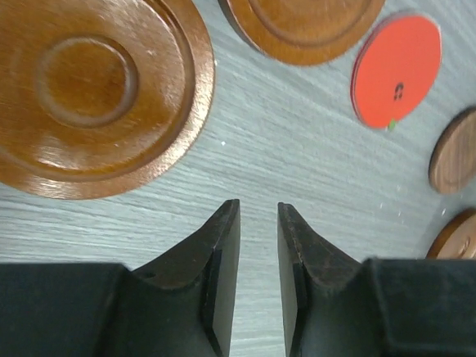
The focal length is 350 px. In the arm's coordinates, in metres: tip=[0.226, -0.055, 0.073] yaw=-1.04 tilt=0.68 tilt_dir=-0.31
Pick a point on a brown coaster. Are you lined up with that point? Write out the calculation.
Brown coaster: at (464, 144)
Where the gripper would land if lowered vertically: (200, 153)
Offset right in the image ≈ 0.255 m
Offset up in the image ≈ -0.045 m (measured in the arm's xy plane; from this camera angle, the point appears above the landing spot)
Image right, in the arm's axes = (cos(yaw), sin(yaw)) = (cos(-1.04), sin(-1.04)) = (0.506, -0.862)
Image up, in the arm's axes = (-sin(yaw), cos(yaw)) = (0.862, 0.506)
Move = offset right × image right + offset up × image up = 0.255 × (0.506, -0.862) + (-0.045) × (0.862, 0.506) = (0.090, -0.243) m
Goal = tip + move = (0.226, -0.055) + (0.090, -0.243) = (0.316, -0.298) m
Length of the move = √(0.090² + (-0.243)²) = 0.259 m
Lined up (within 0.02 m)? 0.259 ≥ 0.02, so no
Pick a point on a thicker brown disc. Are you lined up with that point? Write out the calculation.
Thicker brown disc: at (300, 8)
Where the gripper would land if lowered vertically: (200, 153)
Offset right in the image ≈ 0.055 m
Offset up in the image ≈ 0.074 m
Image right, in the arm's axes = (cos(yaw), sin(yaw)) = (cos(-1.04), sin(-1.04)) = (0.506, -0.862)
Image up, in the arm's axes = (-sin(yaw), cos(yaw)) = (0.862, 0.506)
Move = offset right × image right + offset up × image up = 0.055 × (0.506, -0.862) + 0.074 × (0.862, 0.506) = (0.092, -0.010) m
Goal = tip + move = (0.226, -0.055) + (0.092, -0.010) = (0.318, -0.065) m
Length of the move = √(0.092² + (-0.010)²) = 0.093 m
Lined up (within 0.02 m)? 0.093 ≥ 0.02, so no
